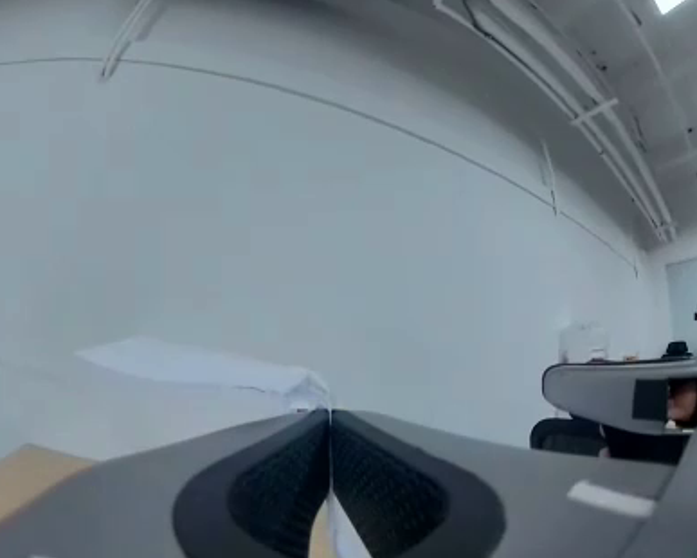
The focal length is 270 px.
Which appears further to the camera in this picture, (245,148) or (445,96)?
(445,96)

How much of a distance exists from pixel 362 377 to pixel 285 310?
1.133 ft

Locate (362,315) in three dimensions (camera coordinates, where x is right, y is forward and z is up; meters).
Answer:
(0.050, 0.925, -0.127)

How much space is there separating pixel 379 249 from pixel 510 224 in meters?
0.931

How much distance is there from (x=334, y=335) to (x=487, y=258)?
0.874 m

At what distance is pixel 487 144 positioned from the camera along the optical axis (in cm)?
147.3

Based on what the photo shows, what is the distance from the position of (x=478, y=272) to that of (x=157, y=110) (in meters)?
1.461

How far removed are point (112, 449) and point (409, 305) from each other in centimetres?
108.1

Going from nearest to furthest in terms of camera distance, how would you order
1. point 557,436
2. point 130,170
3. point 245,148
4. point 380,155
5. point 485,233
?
point 557,436
point 130,170
point 245,148
point 380,155
point 485,233

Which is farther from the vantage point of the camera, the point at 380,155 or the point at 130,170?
the point at 380,155

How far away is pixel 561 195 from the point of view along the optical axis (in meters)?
1.830

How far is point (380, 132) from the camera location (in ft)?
3.654

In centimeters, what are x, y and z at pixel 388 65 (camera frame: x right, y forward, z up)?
(22.5, 124.5, 115.2)

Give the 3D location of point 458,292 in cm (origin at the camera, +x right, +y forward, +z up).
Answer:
(47.5, 113.4, -5.8)

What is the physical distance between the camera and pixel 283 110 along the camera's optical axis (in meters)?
0.931

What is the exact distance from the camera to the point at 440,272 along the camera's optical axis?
110.7 cm

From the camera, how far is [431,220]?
1.139 metres

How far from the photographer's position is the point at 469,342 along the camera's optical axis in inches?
43.90

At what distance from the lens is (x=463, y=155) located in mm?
1338

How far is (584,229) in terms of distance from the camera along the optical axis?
1.974 meters

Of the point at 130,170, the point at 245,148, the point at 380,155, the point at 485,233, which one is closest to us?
the point at 130,170

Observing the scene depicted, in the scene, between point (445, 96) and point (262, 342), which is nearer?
point (262, 342)

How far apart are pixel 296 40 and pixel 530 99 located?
90.26 inches
